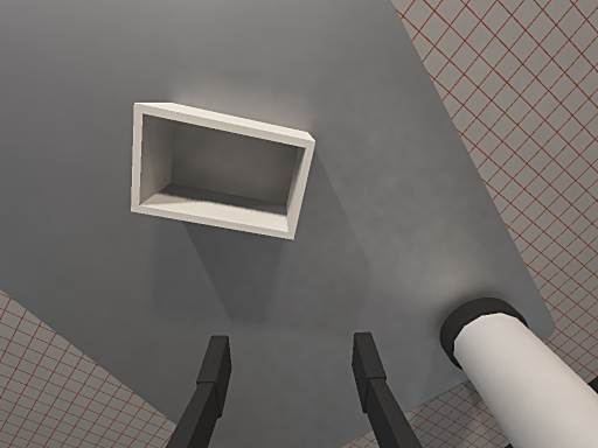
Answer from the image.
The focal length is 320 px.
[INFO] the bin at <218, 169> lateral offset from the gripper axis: 6.2 centimeters to the left
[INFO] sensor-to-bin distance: 27.9 centimeters
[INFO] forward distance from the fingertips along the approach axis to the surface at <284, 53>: 16.2 centimeters
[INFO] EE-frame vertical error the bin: 5.8 centimeters up
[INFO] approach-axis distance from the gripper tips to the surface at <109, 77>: 15.9 centimeters
